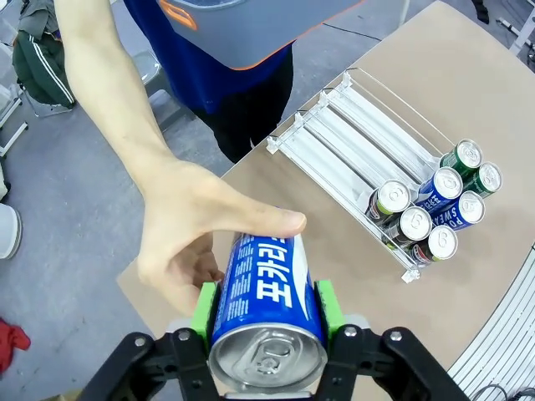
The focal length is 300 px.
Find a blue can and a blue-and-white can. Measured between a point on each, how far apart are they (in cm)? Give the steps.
Blue can: at (268, 337), depth ~ 10.6 cm
Blue-and-white can: at (465, 212), depth ~ 38.4 cm
Offset in the image plane ~ 29.7 cm
Depth offset = 38.4 - 10.6 = 27.8 cm
Straight-line distance = sqrt(offset in the image plane**2 + depth offset**2) = sqrt(29.7**2 + 27.8**2) = 40.7 cm
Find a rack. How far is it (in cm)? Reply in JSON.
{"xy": [344, 142], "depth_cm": 57.9}
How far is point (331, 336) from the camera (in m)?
0.108
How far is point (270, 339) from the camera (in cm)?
10.6
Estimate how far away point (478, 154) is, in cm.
40.5
